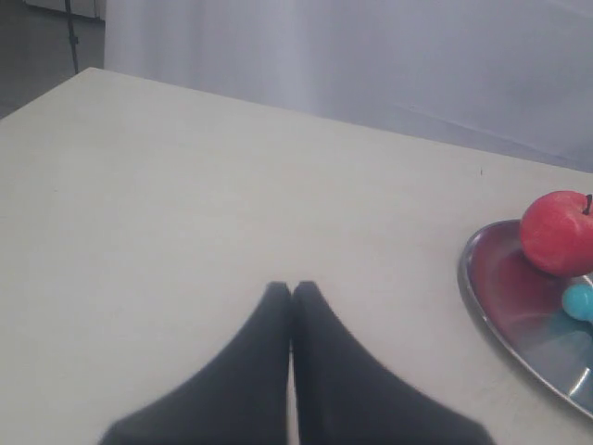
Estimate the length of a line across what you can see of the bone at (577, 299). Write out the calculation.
Real size ~ 3.0 cm
Opposite edges: (577, 284), (577, 320)
Size in pixels = 320 - 284 = 36 px
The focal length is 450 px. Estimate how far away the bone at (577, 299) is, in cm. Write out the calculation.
Depth = focal length * real size / size in pixels = 450 * 3.0 / 36 = 37.5 cm
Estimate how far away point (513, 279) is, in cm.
42.0
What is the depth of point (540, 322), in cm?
37.8
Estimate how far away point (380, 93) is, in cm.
104.8
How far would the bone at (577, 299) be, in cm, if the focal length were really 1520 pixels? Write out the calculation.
Depth = focal length * real size / size in pixels = 1520 * 3.0 / 36 = 126.7 cm
